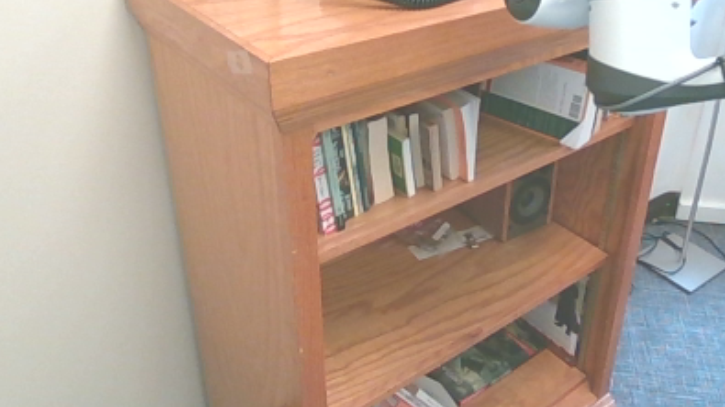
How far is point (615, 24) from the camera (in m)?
0.690
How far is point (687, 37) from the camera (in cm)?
70.1
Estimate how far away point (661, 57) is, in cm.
68.4
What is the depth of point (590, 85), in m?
0.725
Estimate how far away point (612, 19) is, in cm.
69.2
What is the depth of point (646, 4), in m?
0.676
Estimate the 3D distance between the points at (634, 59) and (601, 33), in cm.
4.2
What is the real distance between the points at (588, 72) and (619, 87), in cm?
4.4
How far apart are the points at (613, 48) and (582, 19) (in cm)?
8.2
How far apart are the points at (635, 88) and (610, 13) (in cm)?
7.5
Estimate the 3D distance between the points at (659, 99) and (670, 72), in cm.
2.7
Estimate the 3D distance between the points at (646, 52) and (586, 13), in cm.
9.8
